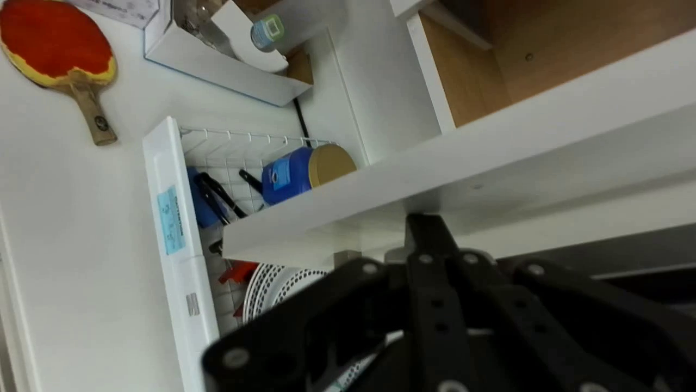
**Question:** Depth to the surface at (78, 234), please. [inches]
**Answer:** ~22.7 in

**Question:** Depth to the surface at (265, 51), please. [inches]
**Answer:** ~34.0 in

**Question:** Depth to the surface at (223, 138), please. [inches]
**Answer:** ~29.0 in

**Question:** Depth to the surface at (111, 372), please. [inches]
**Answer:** ~21.9 in

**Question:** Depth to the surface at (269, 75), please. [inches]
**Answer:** ~34.1 in

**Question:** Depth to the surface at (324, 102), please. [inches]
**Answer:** ~39.2 in

